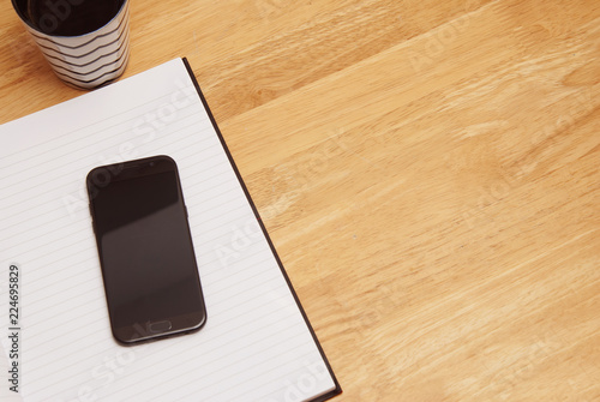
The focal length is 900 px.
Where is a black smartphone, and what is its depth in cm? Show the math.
Position in the image: (144, 250)
Edge pixels: (130, 161), (161, 336)
Size in pixels = √((161 − 130)² + (336 − 161)²) = 178 px
True size ≈ 13.6 cm
Depth = focal length × true size / size in pixels = 900 × 13.6 / 178 = 68.8 cm
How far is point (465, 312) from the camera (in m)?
0.69
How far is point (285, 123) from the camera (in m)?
0.73
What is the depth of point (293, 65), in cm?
75.3
